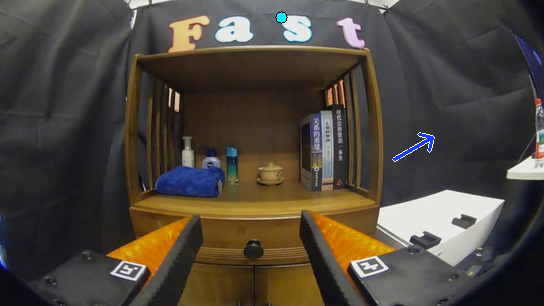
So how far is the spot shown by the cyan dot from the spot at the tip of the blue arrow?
Approximately 56.5 in.
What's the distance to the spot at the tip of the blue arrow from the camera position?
Approximately 47.9 in.
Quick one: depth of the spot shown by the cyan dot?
Approximately 44.6 in.
